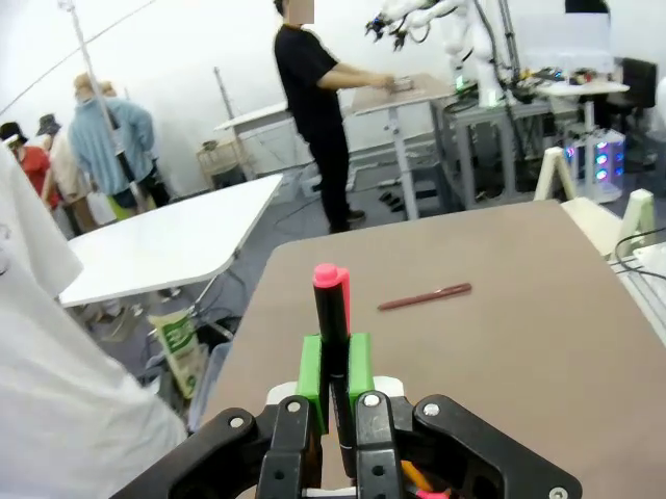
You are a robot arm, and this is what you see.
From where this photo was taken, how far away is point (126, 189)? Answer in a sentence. As far as I can tell, point (126, 189) is 234.6 centimeters from the camera.
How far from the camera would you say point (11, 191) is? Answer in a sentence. The estimated depth of point (11, 191) from the camera is 38.5 centimeters.
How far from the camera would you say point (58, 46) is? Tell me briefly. The distance from the camera to point (58, 46) is 315.9 centimeters.
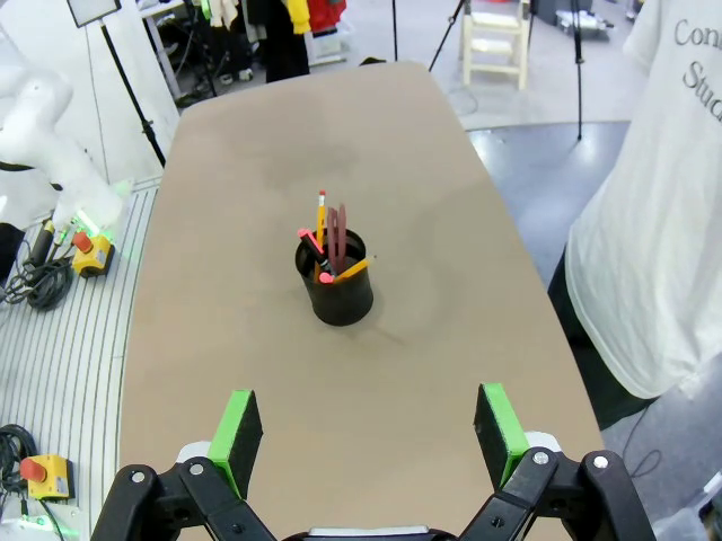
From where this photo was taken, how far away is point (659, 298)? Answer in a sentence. As far as I can tell, point (659, 298) is 43.0 centimeters from the camera.
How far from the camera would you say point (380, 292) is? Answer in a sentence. The estimated depth of point (380, 292) from the camera is 54.4 centimeters.
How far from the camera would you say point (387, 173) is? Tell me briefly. The distance from the camera to point (387, 173) is 67.6 centimeters.
